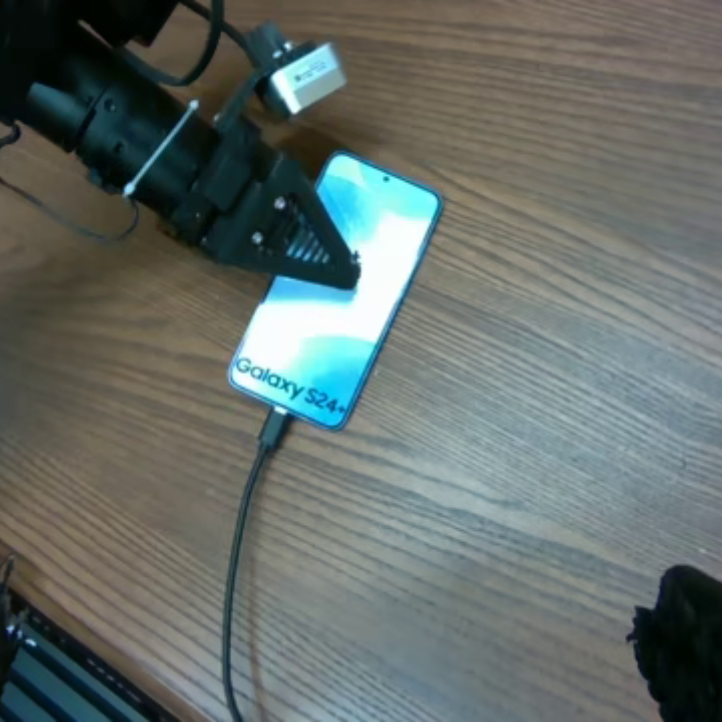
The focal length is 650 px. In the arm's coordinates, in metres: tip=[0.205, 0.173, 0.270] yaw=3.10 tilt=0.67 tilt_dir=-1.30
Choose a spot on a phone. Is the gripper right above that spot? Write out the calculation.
Phone: pixel (317, 327)
Going straight down, the gripper lands at: (464, 522)
Offset right in the image: about -0.085 m
Offset up in the image: about 0.116 m
Image right, in the arm's axes = (cos(yaw), sin(yaw)) = (cos(3.10), sin(3.10)) = (-0.999, 0.042)
Image up, in the arm's axes = (-sin(yaw), cos(yaw)) = (-0.042, -0.999)
Move = offset right * image right + offset up * image up = -0.085 * (-0.999, 0.042) + 0.116 * (-0.042, -0.999) = (0.080, -0.119) m
Target = tip + move = (0.205, 0.173) + (0.080, -0.119) = (0.285, 0.054) m
Length of the move = sqrt(0.080^2 + (-0.119)^2) = 0.143 m
Lined up (within 0.02 m)? 0.143 >= 0.02, so no
